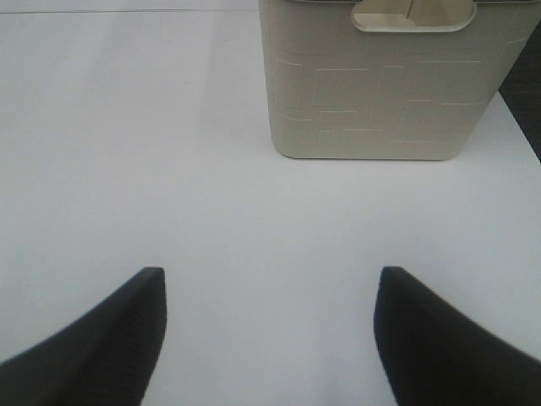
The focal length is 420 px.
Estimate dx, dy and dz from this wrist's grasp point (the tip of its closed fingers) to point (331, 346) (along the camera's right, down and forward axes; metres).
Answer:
(0.051, 0.100, 0.234)

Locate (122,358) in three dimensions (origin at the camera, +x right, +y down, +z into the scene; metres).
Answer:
(-0.031, 0.035, 0.088)

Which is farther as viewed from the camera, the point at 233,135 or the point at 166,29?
the point at 166,29

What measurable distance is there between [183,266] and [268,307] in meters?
0.089

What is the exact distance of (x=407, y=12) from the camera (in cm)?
66.0

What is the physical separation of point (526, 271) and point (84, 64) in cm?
57.2

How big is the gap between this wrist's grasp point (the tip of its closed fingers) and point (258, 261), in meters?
0.283

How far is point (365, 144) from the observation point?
0.446 meters

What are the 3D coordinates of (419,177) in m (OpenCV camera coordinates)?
(0.162, -0.012, 0.462)

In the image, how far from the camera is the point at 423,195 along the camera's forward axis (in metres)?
0.446

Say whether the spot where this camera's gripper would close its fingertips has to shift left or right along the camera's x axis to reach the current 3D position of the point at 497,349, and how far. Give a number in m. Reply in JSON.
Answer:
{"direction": "right", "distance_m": 0.041}

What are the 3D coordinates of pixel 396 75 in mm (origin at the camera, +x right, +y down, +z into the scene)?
(109, -97, 366)

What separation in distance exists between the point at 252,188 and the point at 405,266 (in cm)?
17.2

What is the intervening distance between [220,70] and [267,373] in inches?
15.53

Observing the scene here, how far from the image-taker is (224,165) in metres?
0.471

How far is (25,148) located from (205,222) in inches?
9.00

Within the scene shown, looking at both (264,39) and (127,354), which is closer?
(127,354)

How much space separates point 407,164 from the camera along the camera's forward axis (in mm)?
473

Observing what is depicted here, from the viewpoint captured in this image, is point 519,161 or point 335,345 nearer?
point 335,345

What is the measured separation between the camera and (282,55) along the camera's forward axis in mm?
355

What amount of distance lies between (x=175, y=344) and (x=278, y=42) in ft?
0.863

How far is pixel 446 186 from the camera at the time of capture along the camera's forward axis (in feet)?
1.490

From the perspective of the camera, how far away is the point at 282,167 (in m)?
0.471

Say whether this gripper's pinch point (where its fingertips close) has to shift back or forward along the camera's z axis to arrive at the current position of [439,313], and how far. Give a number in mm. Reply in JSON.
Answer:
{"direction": "back", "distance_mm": 29}

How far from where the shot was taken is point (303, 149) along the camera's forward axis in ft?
1.502

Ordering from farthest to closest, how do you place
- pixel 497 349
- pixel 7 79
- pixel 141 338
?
pixel 7 79 > pixel 141 338 > pixel 497 349

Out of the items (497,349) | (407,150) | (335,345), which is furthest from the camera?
(407,150)
